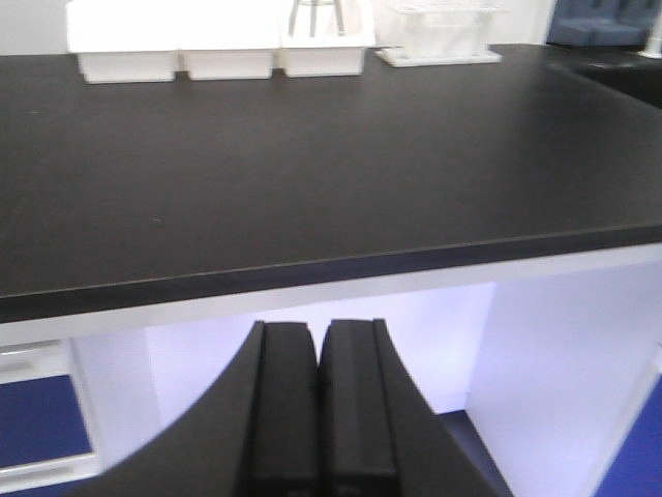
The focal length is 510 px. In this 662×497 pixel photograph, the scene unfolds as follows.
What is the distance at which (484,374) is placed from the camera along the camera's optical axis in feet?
3.58

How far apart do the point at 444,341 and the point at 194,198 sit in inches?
30.41

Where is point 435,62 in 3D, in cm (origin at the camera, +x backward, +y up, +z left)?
(-96.9, 30.8, -22.0)

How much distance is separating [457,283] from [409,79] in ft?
1.68

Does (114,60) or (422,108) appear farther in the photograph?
(114,60)

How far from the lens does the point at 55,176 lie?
518mm

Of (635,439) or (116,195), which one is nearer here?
(116,195)

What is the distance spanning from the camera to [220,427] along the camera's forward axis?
0.08m

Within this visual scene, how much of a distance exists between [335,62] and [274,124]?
270mm

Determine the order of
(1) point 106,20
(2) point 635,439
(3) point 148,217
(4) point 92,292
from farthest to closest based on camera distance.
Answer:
(1) point 106,20 > (2) point 635,439 > (3) point 148,217 > (4) point 92,292

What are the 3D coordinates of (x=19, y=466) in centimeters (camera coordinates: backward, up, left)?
(-49.6, -23.3, 29.1)

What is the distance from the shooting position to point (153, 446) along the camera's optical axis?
0.07 meters

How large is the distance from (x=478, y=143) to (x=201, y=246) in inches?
15.01

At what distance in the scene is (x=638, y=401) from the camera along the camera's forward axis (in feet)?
2.21

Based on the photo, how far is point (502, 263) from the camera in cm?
46.8

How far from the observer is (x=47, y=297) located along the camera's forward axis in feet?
1.24

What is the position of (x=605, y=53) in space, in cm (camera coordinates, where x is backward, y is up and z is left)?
(-108.1, 36.2, -60.1)

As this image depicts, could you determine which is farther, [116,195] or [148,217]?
[116,195]

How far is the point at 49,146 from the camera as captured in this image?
580mm

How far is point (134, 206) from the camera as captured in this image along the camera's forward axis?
0.47 metres

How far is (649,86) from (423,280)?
2.933 feet

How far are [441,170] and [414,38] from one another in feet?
1.62

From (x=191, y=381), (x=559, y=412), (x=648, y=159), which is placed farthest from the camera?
(x=191, y=381)
